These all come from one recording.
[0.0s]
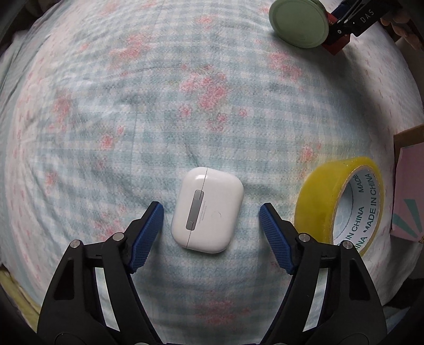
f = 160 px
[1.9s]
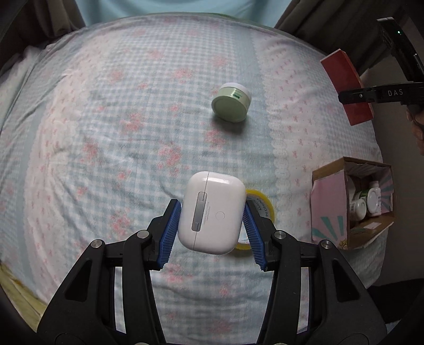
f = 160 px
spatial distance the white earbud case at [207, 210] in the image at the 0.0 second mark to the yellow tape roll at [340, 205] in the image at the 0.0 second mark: 13.3cm
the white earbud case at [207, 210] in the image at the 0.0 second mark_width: 4.1cm
